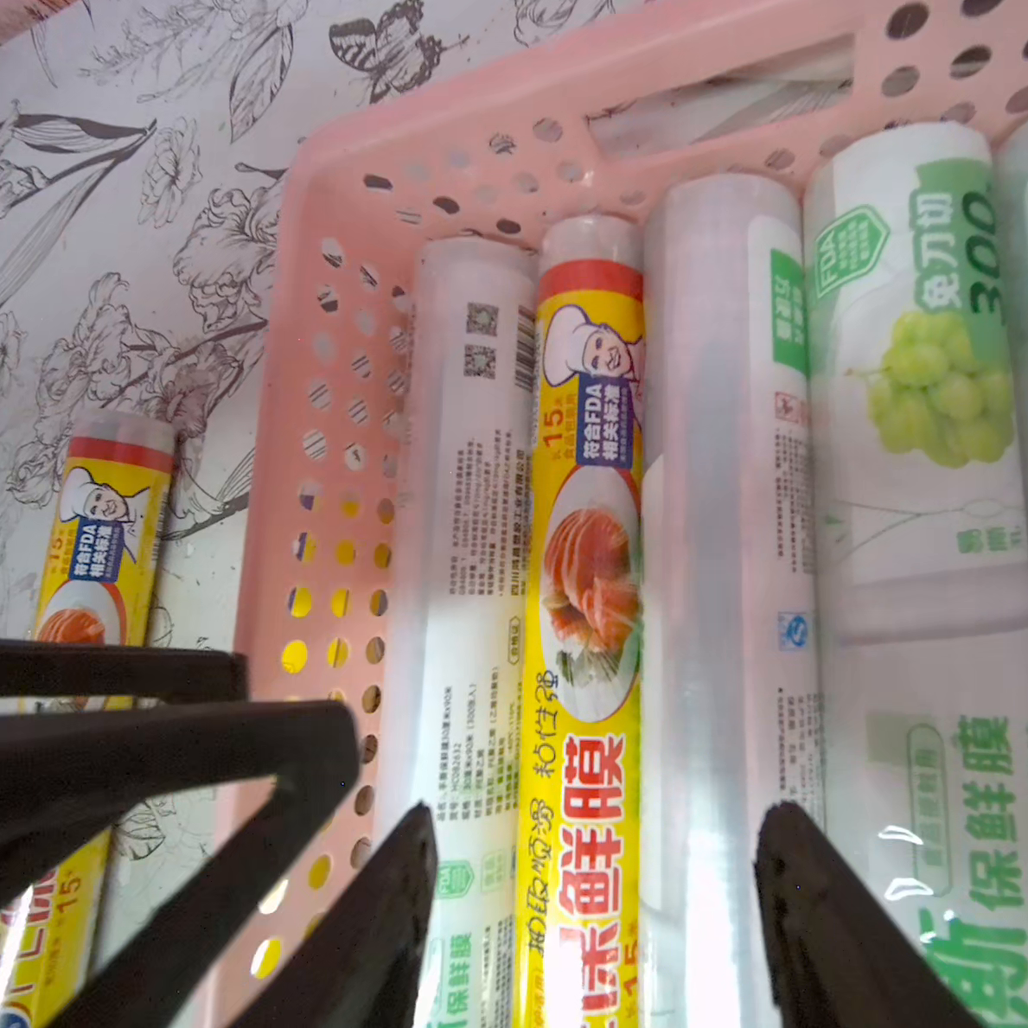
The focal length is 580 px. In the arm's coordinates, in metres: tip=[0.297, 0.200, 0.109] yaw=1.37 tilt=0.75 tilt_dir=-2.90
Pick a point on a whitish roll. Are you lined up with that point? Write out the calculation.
Whitish roll: at (733, 725)
Going straight down, the gripper lands at: (686, 771)
Gap right in the image ≈ 0.012 m
Gap up in the image ≈ 0.012 m
Image right, in the arm's axes = (cos(yaw), sin(yaw)) = (cos(1.37), sin(1.37)) = (0.199, 0.980)
Image up, in the arm's axes = (-sin(yaw), cos(yaw)) = (-0.980, 0.199)
Move = gap right × image right + gap up × image up = 0.012 × (0.199, 0.980) + 0.012 × (-0.980, 0.199) = (-0.009, 0.014) m
Goal = tip + move = (0.297, 0.200) + (-0.009, 0.014) = (0.288, 0.214) m
Length of the move = √((-0.009)² + 0.014²) = 0.017 m
Lined up (within 0.02 m)? 0.017 < 0.02, so yes
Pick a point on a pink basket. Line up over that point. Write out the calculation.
Pink basket: at (480, 156)
Going straight down, the gripper lands at: (686, 771)
Gap right in the image ≈ -0.053 m
Gap up in the image ≈ 0.160 m
Image right, in the arm's axes = (cos(yaw), sin(yaw)) = (cos(1.37), sin(1.37)) = (0.199, 0.980)
Image up, in the arm's axes = (-sin(yaw), cos(yaw)) = (-0.980, 0.199)
Move = gap right × image right + gap up × image up = -0.053 × (0.199, 0.980) + 0.160 × (-0.980, 0.199) = (-0.167, -0.020) m
Goal = tip + move = (0.297, 0.200) + (-0.167, -0.020) = (0.130, 0.180) m
Length of the move = √((-0.167)² + (-0.020)²) = 0.168 m
Lined up before moving (within 0.02 m)? 0.168 ≥ 0.02, so no
